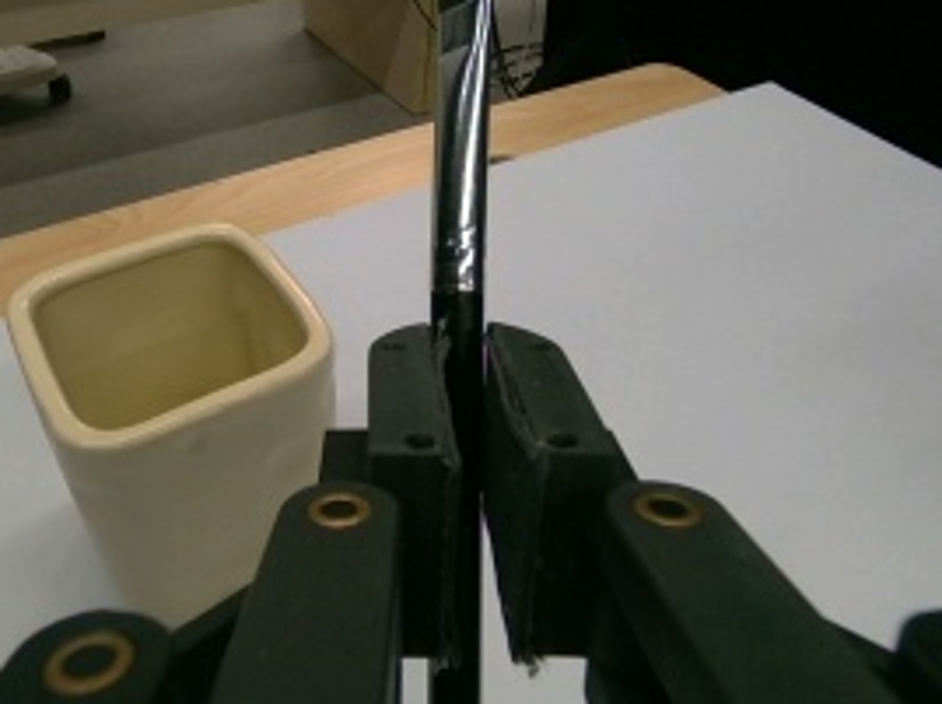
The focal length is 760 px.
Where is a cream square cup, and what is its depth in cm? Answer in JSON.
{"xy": [166, 330], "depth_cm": 27.1}
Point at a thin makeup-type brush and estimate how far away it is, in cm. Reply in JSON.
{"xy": [456, 57], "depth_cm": 9.6}
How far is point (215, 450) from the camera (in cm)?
21.0
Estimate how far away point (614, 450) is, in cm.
7.8
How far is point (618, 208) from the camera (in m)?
0.47
